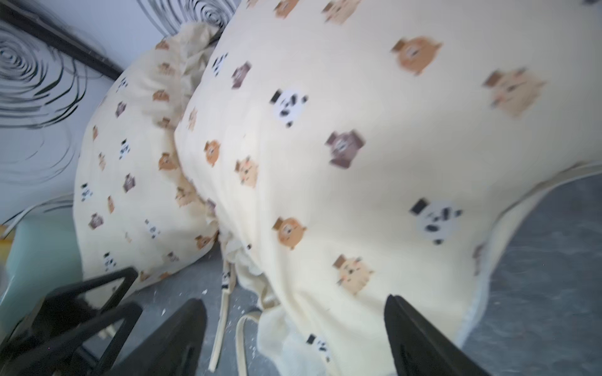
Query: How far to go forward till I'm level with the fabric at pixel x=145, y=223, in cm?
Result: 22.4
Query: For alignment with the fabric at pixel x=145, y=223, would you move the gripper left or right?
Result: left
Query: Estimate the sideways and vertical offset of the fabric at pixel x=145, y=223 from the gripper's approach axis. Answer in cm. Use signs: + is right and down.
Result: -25.4, 11.9
